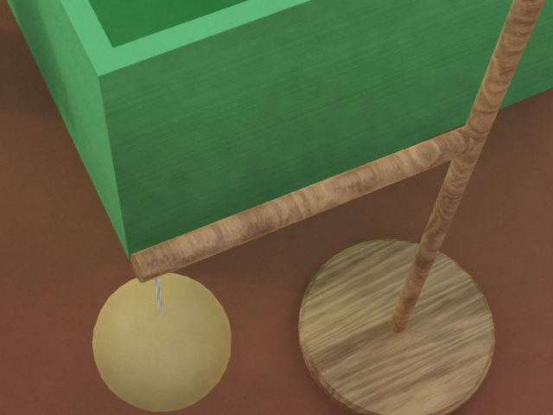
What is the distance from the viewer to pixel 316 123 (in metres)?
0.69

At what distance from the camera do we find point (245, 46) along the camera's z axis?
0.57 m

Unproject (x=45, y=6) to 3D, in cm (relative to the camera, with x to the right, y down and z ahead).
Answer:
(-13.9, -12.1, 62.4)

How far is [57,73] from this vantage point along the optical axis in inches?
27.50

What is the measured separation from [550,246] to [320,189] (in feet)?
1.14

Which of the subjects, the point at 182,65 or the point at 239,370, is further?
the point at 239,370

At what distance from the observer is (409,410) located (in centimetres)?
67.2

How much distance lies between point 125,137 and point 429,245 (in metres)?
0.18

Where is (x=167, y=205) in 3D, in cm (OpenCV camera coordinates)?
(-7.2, -0.1, 68.5)

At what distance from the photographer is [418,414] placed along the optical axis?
2.201 ft

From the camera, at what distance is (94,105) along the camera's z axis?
1.937 ft

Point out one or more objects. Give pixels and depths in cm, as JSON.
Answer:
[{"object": "ball", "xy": [162, 343], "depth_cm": 47.0}]

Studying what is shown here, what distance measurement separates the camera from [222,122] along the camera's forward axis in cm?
63.0

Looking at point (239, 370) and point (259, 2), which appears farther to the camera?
point (239, 370)

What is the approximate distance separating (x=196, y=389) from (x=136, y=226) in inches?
8.91

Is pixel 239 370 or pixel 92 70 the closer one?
pixel 92 70

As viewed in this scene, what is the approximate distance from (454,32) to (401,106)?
0.07 metres

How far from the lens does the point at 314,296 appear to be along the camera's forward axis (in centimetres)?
70.7
